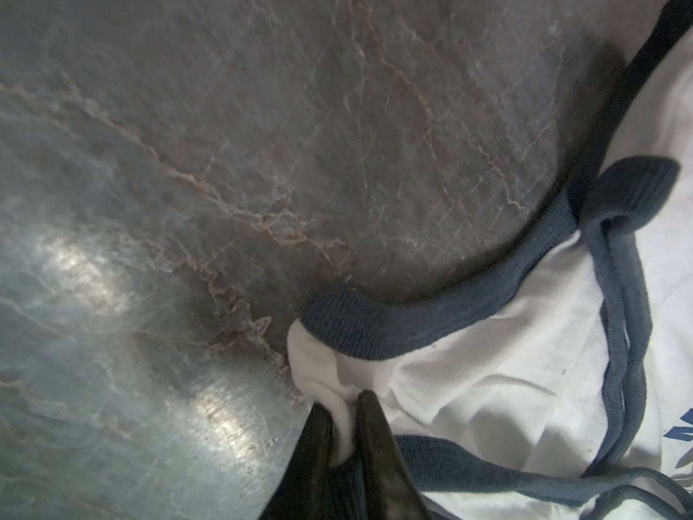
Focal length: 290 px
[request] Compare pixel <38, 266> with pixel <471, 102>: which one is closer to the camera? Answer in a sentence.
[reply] Comparing how far pixel <38, 266> and pixel <471, 102> are from the camera, the nearer is pixel <38, 266>.
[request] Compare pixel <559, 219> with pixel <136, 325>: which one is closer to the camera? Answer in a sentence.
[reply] Comparing how far pixel <559, 219> and pixel <136, 325> are from the camera, the nearer is pixel <136, 325>.
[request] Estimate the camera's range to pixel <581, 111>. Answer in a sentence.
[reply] From where the picture was taken, pixel <581, 111> is about 11.2 centimeters away.
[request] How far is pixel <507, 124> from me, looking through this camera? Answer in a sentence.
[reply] Pixel <507, 124> lies at roughly 10.2 centimeters from the camera.
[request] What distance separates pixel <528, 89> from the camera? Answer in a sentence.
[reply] From the viewpoint of this photo, pixel <528, 89> is 10.0 centimeters away.
